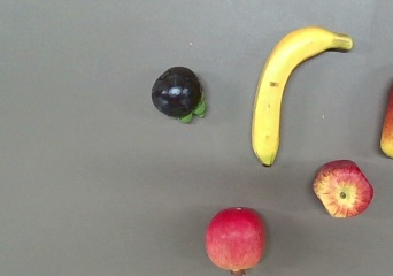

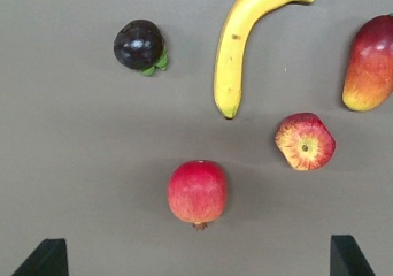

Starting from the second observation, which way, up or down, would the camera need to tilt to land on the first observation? up
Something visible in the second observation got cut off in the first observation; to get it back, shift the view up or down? down
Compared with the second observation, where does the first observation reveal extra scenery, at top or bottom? top
